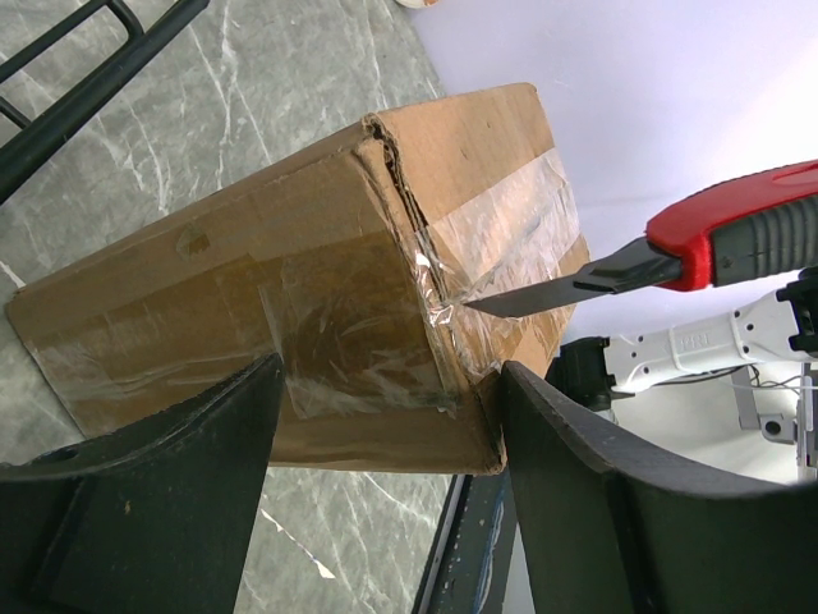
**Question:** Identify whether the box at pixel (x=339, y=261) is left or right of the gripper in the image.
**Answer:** left

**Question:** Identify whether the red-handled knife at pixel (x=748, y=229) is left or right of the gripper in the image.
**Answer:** right

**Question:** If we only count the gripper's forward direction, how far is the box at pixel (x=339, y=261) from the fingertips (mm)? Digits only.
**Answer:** 8

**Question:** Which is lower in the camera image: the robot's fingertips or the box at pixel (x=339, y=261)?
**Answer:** the robot's fingertips

